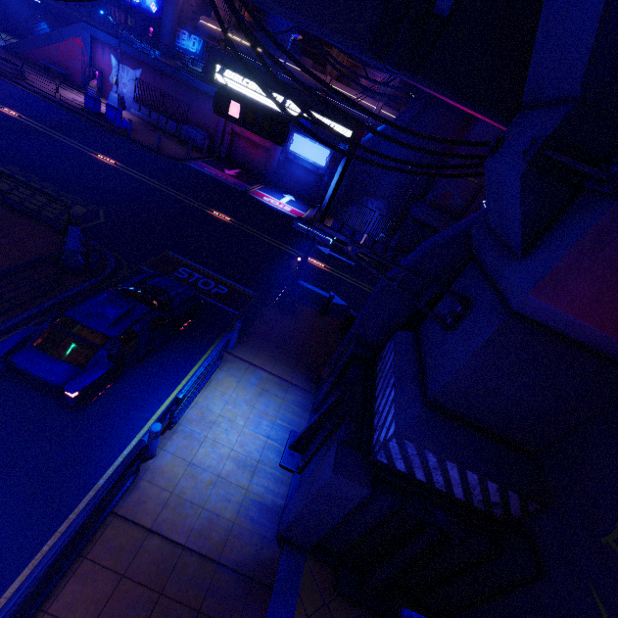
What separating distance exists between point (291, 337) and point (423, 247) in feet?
19.8

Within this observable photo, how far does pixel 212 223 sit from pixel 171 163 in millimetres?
8798

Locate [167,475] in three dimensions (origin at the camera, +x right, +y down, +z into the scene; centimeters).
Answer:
(-299, 354, 662)

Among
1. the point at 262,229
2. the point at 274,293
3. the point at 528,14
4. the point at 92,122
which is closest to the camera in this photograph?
the point at 528,14

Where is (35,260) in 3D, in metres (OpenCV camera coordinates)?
(-7.18, -1.28, 8.21)

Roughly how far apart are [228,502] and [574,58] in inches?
345

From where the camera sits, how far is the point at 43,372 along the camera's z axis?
612 cm

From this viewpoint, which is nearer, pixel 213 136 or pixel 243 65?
pixel 243 65

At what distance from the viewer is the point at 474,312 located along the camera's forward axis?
16.3 feet

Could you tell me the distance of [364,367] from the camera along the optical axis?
782 cm

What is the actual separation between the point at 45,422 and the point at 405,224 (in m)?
22.4

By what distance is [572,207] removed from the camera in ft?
11.6

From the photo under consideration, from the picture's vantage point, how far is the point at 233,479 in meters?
7.08

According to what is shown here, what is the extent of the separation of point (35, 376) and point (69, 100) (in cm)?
2756

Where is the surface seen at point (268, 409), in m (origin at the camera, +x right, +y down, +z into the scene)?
(-1.14, 2.88, 8.92)

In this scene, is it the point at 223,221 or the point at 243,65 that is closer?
the point at 243,65

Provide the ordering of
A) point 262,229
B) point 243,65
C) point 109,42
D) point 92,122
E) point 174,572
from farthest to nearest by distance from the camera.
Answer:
point 109,42 > point 92,122 > point 262,229 > point 243,65 > point 174,572

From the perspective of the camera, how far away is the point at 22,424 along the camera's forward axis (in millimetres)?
6478

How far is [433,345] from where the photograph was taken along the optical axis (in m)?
5.81

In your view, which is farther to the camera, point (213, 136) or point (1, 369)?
point (213, 136)

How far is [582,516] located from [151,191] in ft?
67.5

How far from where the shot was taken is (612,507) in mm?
4672

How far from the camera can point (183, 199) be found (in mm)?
18284
